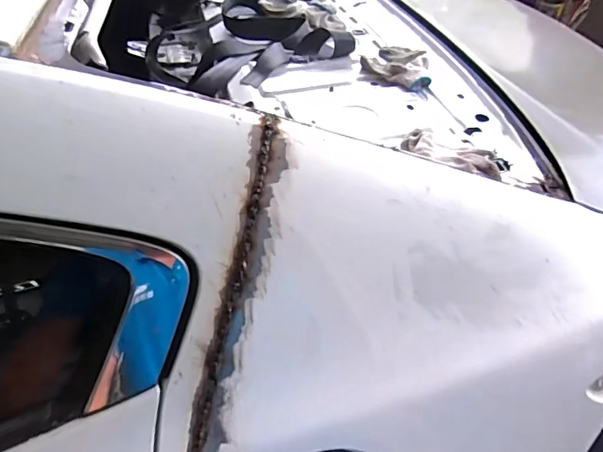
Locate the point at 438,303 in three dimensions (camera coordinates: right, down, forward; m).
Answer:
(0.148, 0.084, 0.506)

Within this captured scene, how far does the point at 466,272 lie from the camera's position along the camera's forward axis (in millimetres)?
518

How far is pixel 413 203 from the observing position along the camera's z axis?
18.98 inches

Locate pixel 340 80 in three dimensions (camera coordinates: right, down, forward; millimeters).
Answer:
(71, -266, 853)

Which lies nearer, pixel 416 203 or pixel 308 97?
pixel 416 203

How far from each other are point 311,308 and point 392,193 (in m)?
0.141

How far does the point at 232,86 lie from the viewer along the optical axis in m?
0.871

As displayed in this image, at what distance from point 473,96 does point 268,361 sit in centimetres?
60.5

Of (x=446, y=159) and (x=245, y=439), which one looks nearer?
(x=245, y=439)

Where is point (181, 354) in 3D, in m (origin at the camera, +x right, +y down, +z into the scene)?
(-0.110, 0.118, 0.432)

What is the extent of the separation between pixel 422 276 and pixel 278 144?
20.7 cm

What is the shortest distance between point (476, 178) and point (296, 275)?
0.258m

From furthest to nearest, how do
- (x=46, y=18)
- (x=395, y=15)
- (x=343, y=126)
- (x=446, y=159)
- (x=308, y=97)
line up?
(x=395, y=15)
(x=308, y=97)
(x=343, y=126)
(x=446, y=159)
(x=46, y=18)

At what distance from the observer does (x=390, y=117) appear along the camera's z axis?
29.34 inches

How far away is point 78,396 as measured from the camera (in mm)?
426

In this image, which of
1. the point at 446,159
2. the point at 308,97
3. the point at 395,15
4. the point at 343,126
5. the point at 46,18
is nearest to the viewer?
the point at 46,18

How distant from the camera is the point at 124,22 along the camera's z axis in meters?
1.356

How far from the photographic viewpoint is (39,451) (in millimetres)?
414

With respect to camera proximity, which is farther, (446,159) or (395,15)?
(395,15)

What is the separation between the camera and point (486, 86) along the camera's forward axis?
84.2cm

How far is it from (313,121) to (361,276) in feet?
1.130

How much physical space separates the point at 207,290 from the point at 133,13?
1232 mm

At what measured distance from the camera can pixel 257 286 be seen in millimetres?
439
